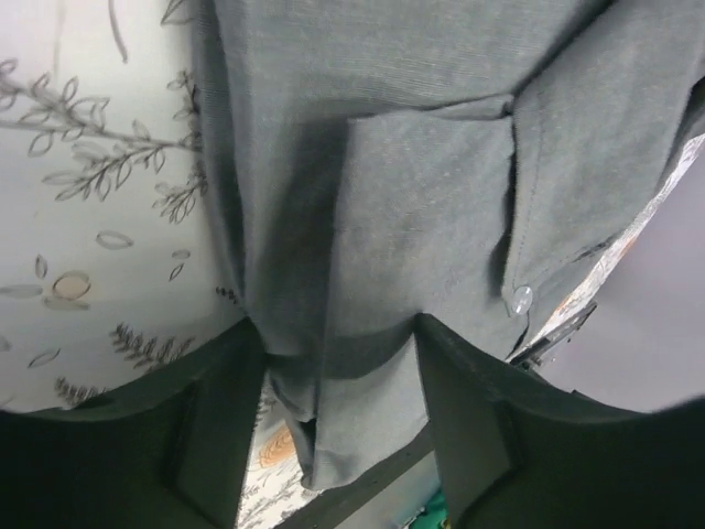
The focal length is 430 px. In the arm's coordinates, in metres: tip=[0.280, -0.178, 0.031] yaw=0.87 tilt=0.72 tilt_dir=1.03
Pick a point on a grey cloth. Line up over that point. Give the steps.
Grey cloth: at (438, 157)
Going straight down, the gripper lands at: (339, 320)
Error right in the image ≈ 0.017 m
Error up in the image ≈ 0.063 m
Image right, in the arm's axes = (cos(yaw), sin(yaw)) = (cos(0.87), sin(0.87)) = (0.645, 0.764)
Image up, in the arm's axes = (-sin(yaw), cos(yaw)) = (-0.764, 0.645)
Move = error right × image right + error up × image up = 0.017 × (0.645, 0.764) + 0.063 × (-0.764, 0.645) = (-0.037, 0.054) m
Goal = tip + move = (0.280, -0.178) + (-0.037, 0.054) = (0.243, -0.124) m
Distance to move = √((-0.037)² + 0.054²) = 0.065 m
Already lined up (within 0.02 m)? 0.065 ≥ 0.02, so no
